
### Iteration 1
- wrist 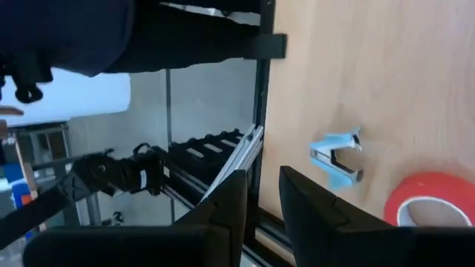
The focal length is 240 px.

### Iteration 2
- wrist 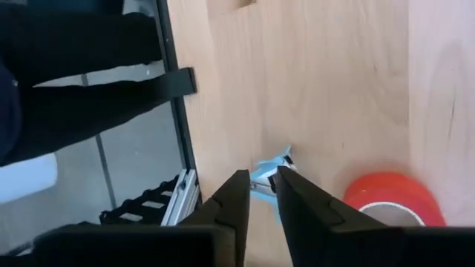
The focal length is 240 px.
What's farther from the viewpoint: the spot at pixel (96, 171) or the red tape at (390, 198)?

spot at pixel (96, 171)

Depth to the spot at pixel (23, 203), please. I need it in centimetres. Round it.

249

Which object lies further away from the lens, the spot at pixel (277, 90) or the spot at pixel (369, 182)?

spot at pixel (277, 90)

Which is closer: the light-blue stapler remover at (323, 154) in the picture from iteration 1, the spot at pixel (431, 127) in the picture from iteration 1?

spot at pixel (431, 127) in the picture from iteration 1

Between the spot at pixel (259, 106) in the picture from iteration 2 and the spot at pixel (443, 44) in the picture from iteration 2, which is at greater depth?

spot at pixel (259, 106) in the picture from iteration 2

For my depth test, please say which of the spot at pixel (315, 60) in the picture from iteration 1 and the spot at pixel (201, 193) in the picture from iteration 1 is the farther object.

spot at pixel (201, 193) in the picture from iteration 1

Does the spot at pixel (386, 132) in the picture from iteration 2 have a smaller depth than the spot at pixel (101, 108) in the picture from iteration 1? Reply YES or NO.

YES.

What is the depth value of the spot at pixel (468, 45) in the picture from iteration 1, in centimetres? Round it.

15

